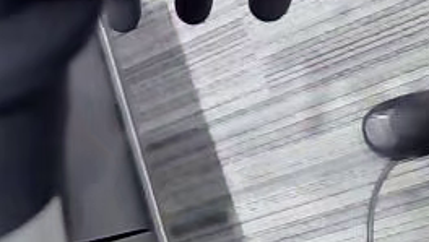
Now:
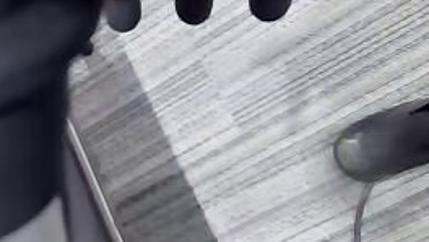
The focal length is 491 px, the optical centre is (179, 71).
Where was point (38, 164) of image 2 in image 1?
on the gripper
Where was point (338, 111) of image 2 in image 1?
[373, 86]
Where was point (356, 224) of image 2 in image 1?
[372, 200]
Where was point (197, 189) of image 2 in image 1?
[219, 144]
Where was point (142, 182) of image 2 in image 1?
[166, 131]
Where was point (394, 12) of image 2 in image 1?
out of view
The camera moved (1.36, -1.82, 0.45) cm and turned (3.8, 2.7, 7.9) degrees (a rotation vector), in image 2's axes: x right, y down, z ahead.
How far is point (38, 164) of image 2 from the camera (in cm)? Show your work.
In image 1: it moves with the camera, so can't triangulate
Estimated depth ≈ 9.8 cm
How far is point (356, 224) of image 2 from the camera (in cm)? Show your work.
In image 1: (372, 200)
Lens distortion: small
Without the rotation = (372, 200) rotated by (-3.8, -2.7, -7.9) degrees = (367, 206)
Parallax in y = 206 − 224 = -18 px
Pixels from centre = 206 − 71 = 135 px
Depth = (focal length × move down − pixels from centre × move ahead) / parallax = (491 × (-1.82) − 135 × 0.45) / (-18) = (-893.62 − 60.75) / (-18) = -954.37 / (-18) = 53.0 cm
